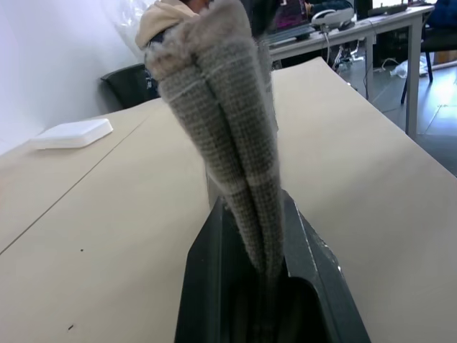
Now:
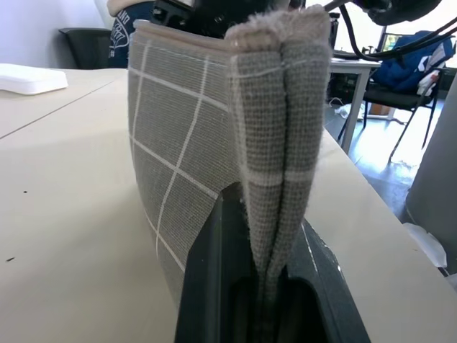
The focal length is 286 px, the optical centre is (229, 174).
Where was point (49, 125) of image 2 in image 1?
[99, 173]
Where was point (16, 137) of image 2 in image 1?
[73, 192]
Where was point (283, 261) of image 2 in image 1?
on the gripper
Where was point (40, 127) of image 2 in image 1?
[92, 177]
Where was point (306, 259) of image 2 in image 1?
on the gripper
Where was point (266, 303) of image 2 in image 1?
on the gripper
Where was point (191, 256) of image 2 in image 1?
on the gripper
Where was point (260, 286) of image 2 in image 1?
on the gripper
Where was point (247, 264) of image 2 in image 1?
on the gripper
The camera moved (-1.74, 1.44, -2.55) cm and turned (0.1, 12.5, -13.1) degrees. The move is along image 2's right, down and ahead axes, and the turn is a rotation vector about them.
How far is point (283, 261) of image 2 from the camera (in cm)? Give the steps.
Match in image 1: it moves with the camera, so can't triangulate
Depth by eye ≈ 6.1 cm
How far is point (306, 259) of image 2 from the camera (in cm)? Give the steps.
Match in image 1: it moves with the camera, so can't triangulate
Depth by eye ≈ 6.2 cm
